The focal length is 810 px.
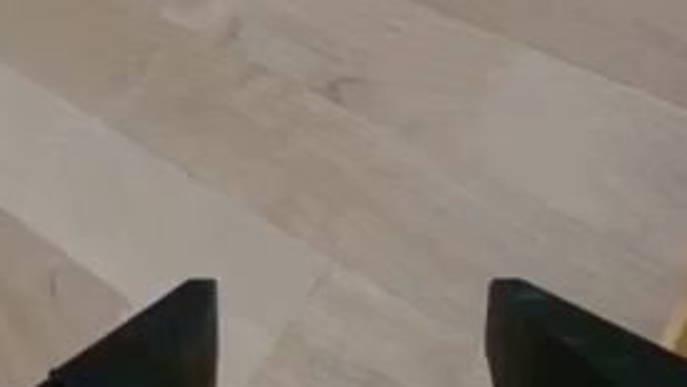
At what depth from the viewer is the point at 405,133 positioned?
25.9 cm

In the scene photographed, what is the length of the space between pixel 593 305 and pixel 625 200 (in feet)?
0.11

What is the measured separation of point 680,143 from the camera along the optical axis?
23.9cm

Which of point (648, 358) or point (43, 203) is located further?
point (43, 203)

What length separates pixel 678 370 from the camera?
8.1cm

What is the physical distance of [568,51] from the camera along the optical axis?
0.26 metres

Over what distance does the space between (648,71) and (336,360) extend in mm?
127

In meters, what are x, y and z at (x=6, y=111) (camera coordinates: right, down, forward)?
(-0.129, -0.031, 0.298)

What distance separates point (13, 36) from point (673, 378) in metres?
0.30

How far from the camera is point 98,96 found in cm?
29.1

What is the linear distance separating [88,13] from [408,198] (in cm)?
15.1

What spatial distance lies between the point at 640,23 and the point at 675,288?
8.5 centimetres

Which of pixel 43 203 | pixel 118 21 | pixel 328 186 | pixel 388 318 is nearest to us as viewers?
pixel 388 318

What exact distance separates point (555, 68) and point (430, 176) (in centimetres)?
5.2

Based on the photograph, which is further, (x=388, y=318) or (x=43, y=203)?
(x=43, y=203)

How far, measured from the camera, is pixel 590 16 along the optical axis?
0.26 metres

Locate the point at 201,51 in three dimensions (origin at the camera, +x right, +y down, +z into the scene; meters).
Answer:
(-0.052, -0.052, 0.289)

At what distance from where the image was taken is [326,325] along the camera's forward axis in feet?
0.78

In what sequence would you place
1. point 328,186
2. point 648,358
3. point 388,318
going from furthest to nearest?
1. point 328,186
2. point 388,318
3. point 648,358

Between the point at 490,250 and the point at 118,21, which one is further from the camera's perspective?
the point at 118,21

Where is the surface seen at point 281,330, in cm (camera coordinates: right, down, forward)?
(-1.9, 4.1, 24.1)

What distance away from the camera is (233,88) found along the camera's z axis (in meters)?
0.28

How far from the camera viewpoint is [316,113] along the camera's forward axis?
10.55 inches
